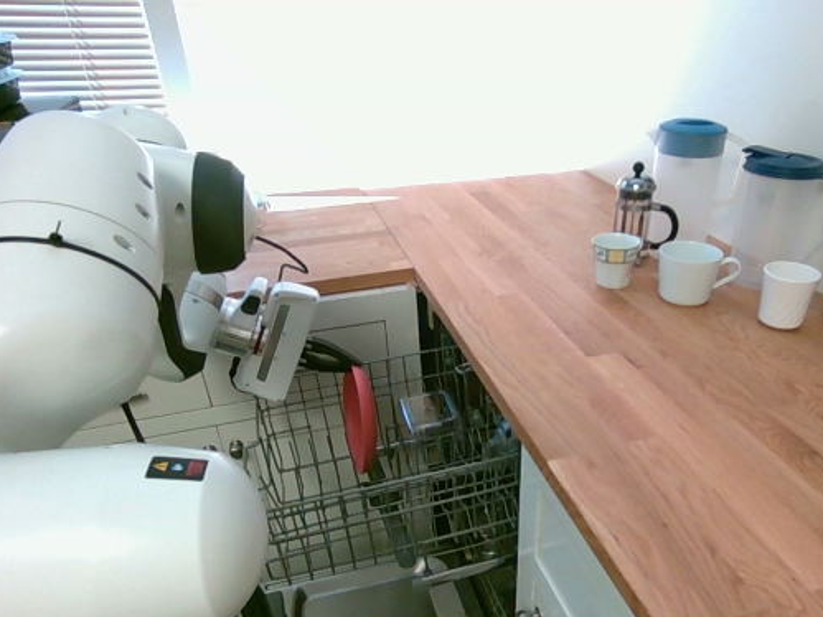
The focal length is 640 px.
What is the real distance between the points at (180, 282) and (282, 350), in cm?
20.2
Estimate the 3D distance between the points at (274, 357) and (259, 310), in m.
0.086
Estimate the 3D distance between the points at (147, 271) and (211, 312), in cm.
20.1
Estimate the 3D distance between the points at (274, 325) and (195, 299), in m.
0.153
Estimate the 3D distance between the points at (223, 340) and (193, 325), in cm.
11.0
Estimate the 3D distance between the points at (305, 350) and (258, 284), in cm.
13.0
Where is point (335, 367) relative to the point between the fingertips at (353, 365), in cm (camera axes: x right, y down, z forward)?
-2.7, 0.4, -1.7
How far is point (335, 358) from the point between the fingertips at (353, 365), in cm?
3.6
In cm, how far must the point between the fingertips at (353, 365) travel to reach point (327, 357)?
4.9
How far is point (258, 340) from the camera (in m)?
1.006
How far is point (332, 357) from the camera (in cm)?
106.4
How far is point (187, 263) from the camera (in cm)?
87.8
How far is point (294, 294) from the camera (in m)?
0.990
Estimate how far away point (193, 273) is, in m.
0.879
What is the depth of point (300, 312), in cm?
101.0
